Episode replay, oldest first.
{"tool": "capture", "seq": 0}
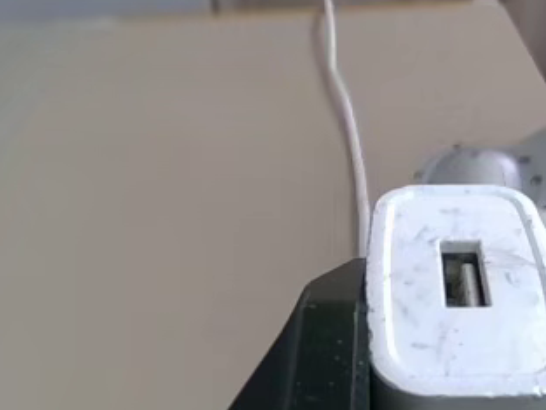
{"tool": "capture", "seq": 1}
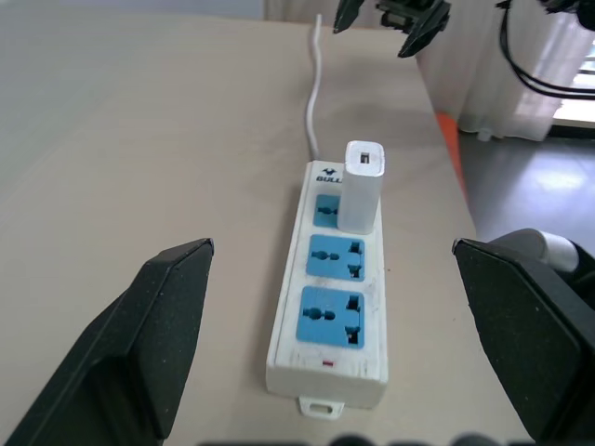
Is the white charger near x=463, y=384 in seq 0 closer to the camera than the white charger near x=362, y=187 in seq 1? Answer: yes
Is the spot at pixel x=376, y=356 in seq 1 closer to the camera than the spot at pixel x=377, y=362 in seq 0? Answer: no
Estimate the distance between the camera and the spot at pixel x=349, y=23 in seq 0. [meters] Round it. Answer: approx. 0.63 meters
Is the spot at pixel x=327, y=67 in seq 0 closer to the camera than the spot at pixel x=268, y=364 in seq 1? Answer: no
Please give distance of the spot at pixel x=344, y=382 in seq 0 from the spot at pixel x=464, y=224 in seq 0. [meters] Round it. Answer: approx. 0.03 meters
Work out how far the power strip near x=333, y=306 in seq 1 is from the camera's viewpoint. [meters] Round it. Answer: approx. 0.19 meters
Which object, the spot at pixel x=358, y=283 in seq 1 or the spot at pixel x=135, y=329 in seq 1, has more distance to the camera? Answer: the spot at pixel x=358, y=283 in seq 1
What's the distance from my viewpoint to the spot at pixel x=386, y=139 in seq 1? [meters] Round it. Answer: approx. 0.38 meters
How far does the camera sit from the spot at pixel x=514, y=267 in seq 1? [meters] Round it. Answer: approx. 0.08 meters
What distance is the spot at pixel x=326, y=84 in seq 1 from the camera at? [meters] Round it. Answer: approx. 0.48 meters
